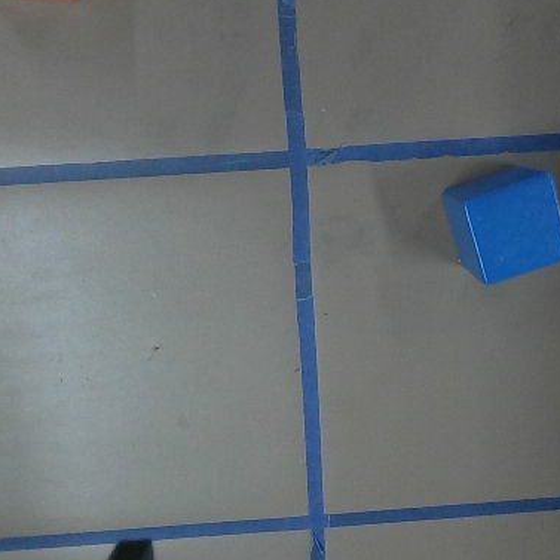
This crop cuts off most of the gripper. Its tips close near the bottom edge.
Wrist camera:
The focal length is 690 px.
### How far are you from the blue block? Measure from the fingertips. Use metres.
0.243 metres

